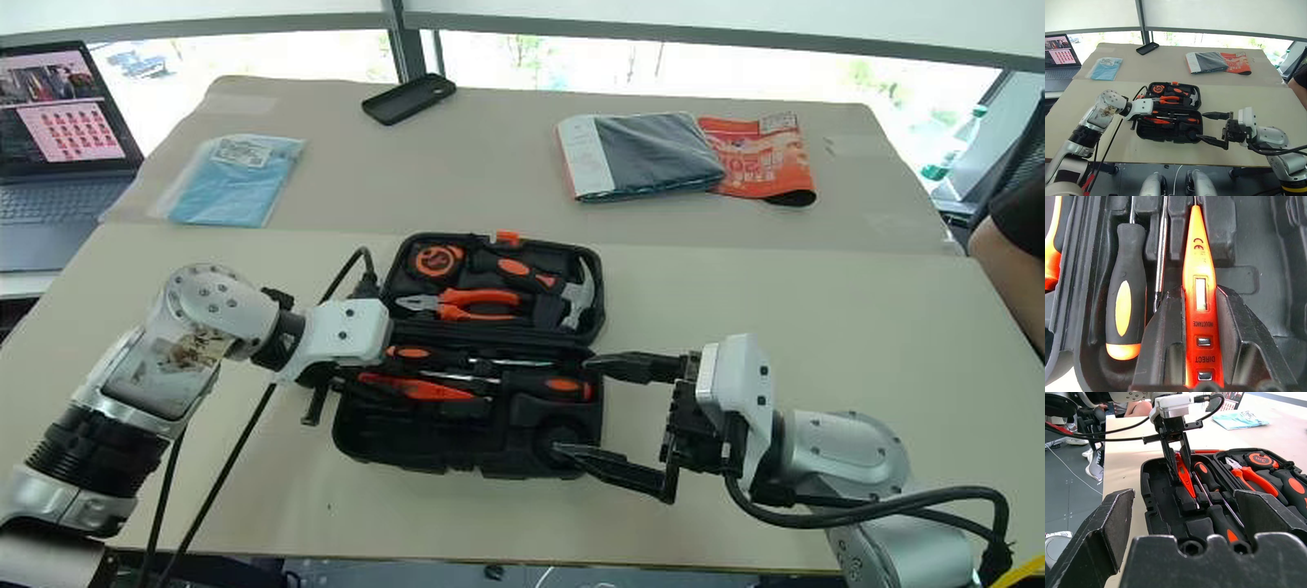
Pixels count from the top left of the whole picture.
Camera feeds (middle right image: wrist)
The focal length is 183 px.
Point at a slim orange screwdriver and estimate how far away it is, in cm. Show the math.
Pixel: (1198, 295)
Opposite edges: (1182, 287), (1216, 286)
Size in the image = sqrt((1216 - 1182)**2 + (287 - 286)**2) = 34 px
Physical size ~ 1.7 cm
Depth = focal length * physical size / size in the image = 183 * 1.7 / 34 = 9.1 cm
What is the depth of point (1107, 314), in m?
0.106
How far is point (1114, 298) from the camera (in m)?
0.106
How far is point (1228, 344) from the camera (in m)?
0.070
